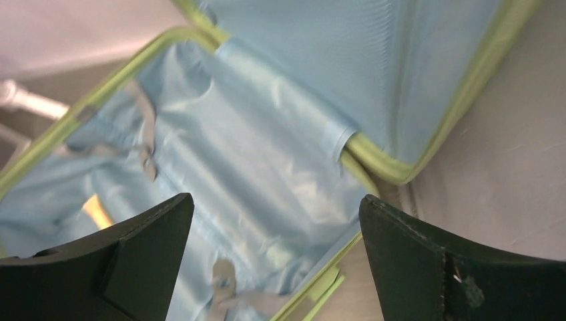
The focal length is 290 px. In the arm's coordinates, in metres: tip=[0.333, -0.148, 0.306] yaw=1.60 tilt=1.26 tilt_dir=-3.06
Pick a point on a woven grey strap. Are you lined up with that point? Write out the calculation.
Woven grey strap: at (101, 150)
Where the gripper would land if lowered straight down: (308, 248)
Gap right in the image: about -0.337 m
Gap up in the image: about 0.161 m
Image right, in the arm's axes = (cos(yaw), sin(yaw)) = (cos(1.60), sin(1.60)) = (-0.029, 1.000)
Image up, in the arm's axes = (-sin(yaw), cos(yaw)) = (-1.000, -0.029)
Move = gap right * image right + gap up * image up = -0.337 * (-0.029, 1.000) + 0.161 * (-1.000, -0.029) = (-0.151, -0.342) m
Target = tip + move = (0.333, -0.148) + (-0.151, -0.342) = (0.182, -0.490) m
Length of the move = sqrt((-0.151)^2 + (-0.342)^2) = 0.374 m
Lined up (within 0.02 m)? 0.374 >= 0.02, so no
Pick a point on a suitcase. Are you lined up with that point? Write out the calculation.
Suitcase: at (288, 99)
Where the gripper would land if lowered straight down: (308, 248)
Gap right in the image: about -0.011 m
Gap up in the image: about 0.164 m
Image right, in the arm's axes = (cos(yaw), sin(yaw)) = (cos(1.60), sin(1.60)) = (-0.029, 1.000)
Image up, in the arm's axes = (-sin(yaw), cos(yaw)) = (-1.000, -0.029)
Move = gap right * image right + gap up * image up = -0.011 * (-0.029, 1.000) + 0.164 * (-1.000, -0.029) = (-0.164, -0.016) m
Target = tip + move = (0.333, -0.148) + (-0.164, -0.016) = (0.169, -0.164) m
Length of the move = sqrt((-0.164)^2 + (-0.016)^2) = 0.165 m
Lined up (within 0.02 m)? 0.165 >= 0.02, so no
